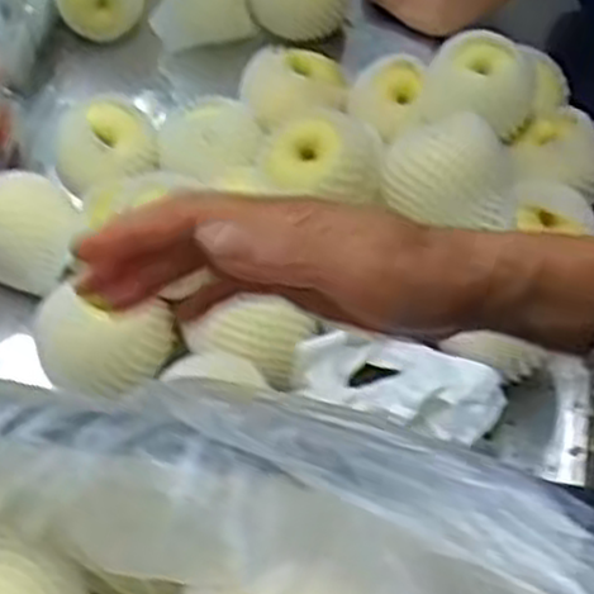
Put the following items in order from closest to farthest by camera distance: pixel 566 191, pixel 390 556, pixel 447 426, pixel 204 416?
pixel 390 556, pixel 204 416, pixel 447 426, pixel 566 191

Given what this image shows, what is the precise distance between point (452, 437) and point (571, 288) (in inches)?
10.75

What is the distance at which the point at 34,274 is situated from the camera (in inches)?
31.24

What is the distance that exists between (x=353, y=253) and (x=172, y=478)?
0.346 feet

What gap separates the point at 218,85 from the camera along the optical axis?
1.02 meters

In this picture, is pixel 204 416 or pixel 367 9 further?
pixel 367 9

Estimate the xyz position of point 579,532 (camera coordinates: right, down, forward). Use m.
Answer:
(0.092, 0.077, 0.321)

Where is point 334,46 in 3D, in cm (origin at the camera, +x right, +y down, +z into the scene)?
(4.0, -26.6, 105.1)

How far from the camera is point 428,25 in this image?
1.05 meters

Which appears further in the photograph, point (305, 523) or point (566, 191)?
point (566, 191)

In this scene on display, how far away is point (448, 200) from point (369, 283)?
13.22 inches

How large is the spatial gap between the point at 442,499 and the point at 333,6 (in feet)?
2.62

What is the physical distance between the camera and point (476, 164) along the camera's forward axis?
0.69 metres

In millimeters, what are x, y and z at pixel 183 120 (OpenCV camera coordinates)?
(-97, -150, 845)

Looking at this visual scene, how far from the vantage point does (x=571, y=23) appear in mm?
1072

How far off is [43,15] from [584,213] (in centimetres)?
60.2

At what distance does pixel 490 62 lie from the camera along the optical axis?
2.561 feet

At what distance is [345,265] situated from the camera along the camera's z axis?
0.37 m

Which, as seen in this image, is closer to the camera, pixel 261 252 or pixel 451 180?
pixel 261 252

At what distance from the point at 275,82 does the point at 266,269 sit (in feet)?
1.76

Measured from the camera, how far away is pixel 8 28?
1.02 m

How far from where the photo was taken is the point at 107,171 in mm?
816

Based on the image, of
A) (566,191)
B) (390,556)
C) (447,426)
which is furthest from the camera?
(566,191)
